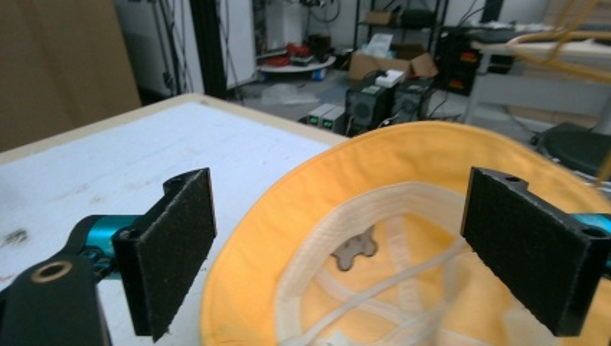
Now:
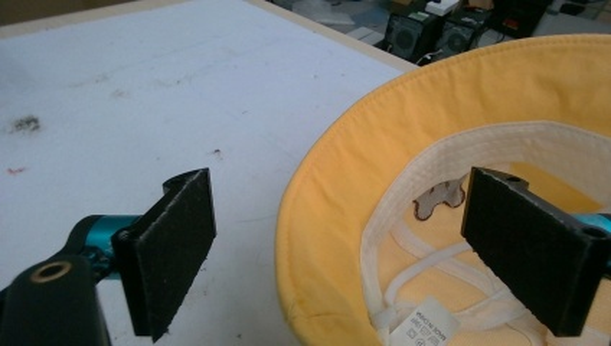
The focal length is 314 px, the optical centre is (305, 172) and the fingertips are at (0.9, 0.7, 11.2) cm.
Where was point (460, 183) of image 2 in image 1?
[368, 236]
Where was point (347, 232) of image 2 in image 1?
[261, 285]
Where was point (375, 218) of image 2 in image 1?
[288, 272]
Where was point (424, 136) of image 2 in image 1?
[324, 205]
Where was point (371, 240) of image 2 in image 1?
[288, 290]
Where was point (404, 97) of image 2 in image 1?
[305, 178]
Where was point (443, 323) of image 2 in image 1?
out of view
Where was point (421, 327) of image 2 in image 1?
out of view
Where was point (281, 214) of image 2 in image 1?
[209, 276]
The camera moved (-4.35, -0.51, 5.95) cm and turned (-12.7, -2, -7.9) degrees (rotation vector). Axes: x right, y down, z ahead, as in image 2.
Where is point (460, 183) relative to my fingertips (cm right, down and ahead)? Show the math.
In image 1: (368, 236)
Lens distortion: small
Without the rotation = (368, 236) rotated by (12.7, 2, 7.9) degrees = (373, 175)
Parallax in x = 373 - 460 = -87 px
Pixels from centre = 373 - 305 = 68 px
Depth = (focal length × move right - pixels from centre × move ahead) / parallax = (314 × (-4.35) - 68 × 5.95) / (-87) = (-1365.9 - 404.6) / (-87) = -1770.5 / (-87) = 20.4 cm
Right of the camera = (x - centre x) × depth / focal length = (460 - 305) × 20.4 / 314 = 10.1 cm
Down from the camera = (y - centre y) × depth / focal length = (183 - 172) × 20.4 / 314 = 0.7 cm
Offset = (right, down, depth) - fingertips = (10.1, 0.7, 20.4) - (0.9, 0.7, 11.2) = (9.2, 0.0, 9.2) cm
Between the fingers? no
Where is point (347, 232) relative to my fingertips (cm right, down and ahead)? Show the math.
In image 1: (261, 285)
Lens distortion: small
Without the rotation = (261, 285) rotated by (12.7, 2, 7.9) degrees = (264, 205)
Parallax in x = 264 - 347 = -83 px
Pixels from centre = 264 - 305 = -41 px
Depth = (focal length × move right - pixels from centre × move ahead) / parallax = (314 × (-4.35) - (-41) × 5.95) / (-83) = (-1365.9 - (-243.95)) / (-83) = -1121.95 / (-83) = 13.5 cm
Right of the camera = (x - centre x) × depth / focal length = (347 - 305) × 13.5 / 314 = 1.8 cm
Down from the camera = (y - centre y) × depth / focal length = (232 - 172) × 13.5 / 314 = 2.6 cm
Offset = (right, down, depth) - fingertips = (1.8, 2.6, 13.5) - (0.9, 0.7, 11.2) = (0.9, 1.9, 2.3) cm
Between the fingers? no
